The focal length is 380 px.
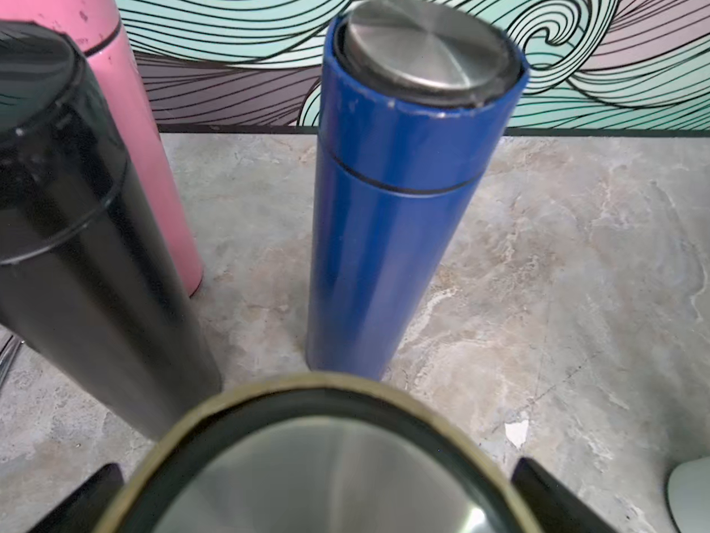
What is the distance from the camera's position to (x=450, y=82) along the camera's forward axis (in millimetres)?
110

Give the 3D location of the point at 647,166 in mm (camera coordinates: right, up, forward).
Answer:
(334, 109, 474)

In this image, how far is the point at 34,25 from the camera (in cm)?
10.3

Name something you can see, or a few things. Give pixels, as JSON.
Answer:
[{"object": "steel lid", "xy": [328, 496]}]

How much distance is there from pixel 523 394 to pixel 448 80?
258 millimetres

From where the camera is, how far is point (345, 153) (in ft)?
0.413

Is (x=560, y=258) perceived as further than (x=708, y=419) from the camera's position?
Yes

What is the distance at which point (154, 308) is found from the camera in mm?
153

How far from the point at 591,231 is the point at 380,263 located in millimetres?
336

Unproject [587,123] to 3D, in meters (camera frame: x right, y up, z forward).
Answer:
(0.301, 0.176, 0.528)

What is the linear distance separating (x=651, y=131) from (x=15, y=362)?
73.5 centimetres

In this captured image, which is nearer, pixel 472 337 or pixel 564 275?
pixel 472 337

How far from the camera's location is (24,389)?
0.253 metres

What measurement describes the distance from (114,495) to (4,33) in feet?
0.404

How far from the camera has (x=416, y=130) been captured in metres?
0.110

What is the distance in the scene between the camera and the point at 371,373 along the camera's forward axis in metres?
0.257

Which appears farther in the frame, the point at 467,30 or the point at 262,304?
the point at 262,304

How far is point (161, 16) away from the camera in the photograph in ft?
1.191
